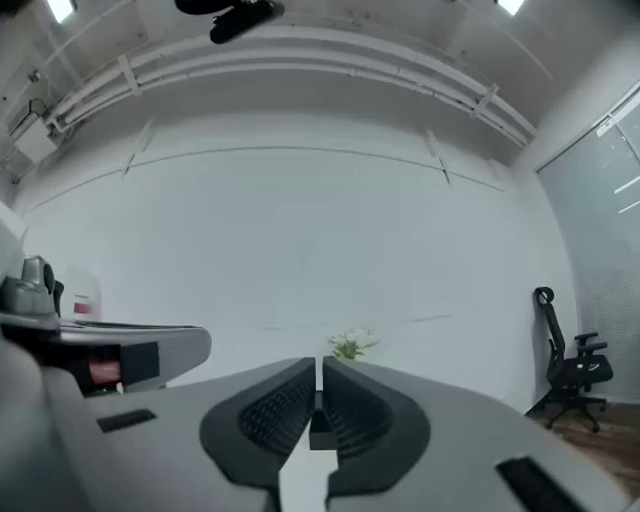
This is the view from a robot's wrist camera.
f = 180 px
1. Range to the point at (229,341) in centimeters?
Roughly 68.6 cm.
2. Please determine how far apart the point at (180,289) and the point at (229,341) are. [centimeters]
Roughly 33.8 cm.
3. Work out how far the point at (473,195) is from the point at (166,229). [centimeters]
Roughly 211.8 cm.
4. Which is farther away in this picture, the point at (473,195) or the point at (225,295)?
The point at (473,195).
5. quick q: the point at (290,205) under 200 cm from the cam? Return a boolean.
True
6. Camera distance of the point at (180,289) in centimeters?
Roughly 72.0 cm.
7. depth from camera for the point at (166,229)
[centimeters]
Roughly 79.8 cm.
